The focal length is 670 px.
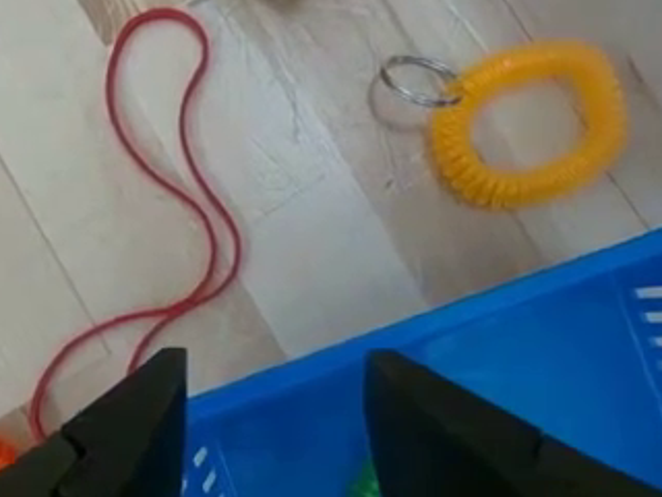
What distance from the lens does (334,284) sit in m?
0.200

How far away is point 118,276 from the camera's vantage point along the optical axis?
0.627 feet

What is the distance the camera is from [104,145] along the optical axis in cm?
19.2

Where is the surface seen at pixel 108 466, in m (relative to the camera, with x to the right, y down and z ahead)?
(-0.022, 0.021, 0.063)

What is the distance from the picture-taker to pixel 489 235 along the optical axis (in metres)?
0.207

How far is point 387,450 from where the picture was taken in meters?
0.096

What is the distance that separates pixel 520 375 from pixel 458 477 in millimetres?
135

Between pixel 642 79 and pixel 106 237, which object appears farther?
pixel 642 79

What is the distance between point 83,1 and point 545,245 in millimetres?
155

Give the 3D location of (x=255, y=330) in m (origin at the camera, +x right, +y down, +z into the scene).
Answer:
(-0.023, 0.024, 0.196)

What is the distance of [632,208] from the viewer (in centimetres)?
21.4

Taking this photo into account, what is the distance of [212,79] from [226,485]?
0.118 m

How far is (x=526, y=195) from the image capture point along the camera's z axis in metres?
0.205

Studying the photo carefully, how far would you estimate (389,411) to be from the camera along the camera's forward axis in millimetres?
95

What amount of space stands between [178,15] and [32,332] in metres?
0.104

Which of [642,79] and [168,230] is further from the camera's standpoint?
[642,79]

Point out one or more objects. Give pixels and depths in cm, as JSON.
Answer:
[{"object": "blue bin", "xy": [627, 361], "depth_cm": 20.9}]
